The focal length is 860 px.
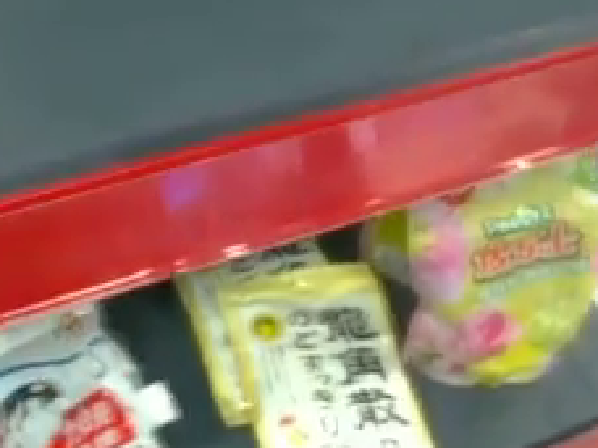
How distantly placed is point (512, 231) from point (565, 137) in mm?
295

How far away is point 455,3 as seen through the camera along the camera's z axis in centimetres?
32.5

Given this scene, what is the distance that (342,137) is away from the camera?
0.289 metres

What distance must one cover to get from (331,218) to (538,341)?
432 mm

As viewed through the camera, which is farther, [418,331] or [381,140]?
[418,331]

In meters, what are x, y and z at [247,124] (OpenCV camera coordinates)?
(-0.017, -0.032, 0.278)

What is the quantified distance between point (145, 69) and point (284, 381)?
40.9cm

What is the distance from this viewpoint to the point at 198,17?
314 mm

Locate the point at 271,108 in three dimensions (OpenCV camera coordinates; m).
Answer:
(-0.010, -0.038, 0.282)

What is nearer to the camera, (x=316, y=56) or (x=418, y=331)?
(x=316, y=56)

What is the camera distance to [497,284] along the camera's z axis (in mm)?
641

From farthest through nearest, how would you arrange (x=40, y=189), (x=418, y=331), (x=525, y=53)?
(x=418, y=331) > (x=525, y=53) > (x=40, y=189)

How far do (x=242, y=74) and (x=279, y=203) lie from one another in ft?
0.150

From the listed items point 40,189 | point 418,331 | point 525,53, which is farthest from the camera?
point 418,331

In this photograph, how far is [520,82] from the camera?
310mm

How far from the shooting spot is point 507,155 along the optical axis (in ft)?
1.055

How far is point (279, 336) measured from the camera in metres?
0.685

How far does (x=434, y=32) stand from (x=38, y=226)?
0.156 m

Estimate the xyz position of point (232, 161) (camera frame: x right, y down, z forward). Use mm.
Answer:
(-22, -20, 275)

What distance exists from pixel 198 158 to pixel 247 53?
51 mm

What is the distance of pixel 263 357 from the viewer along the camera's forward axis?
26.42 inches

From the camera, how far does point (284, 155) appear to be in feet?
0.926

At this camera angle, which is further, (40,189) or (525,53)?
(525,53)
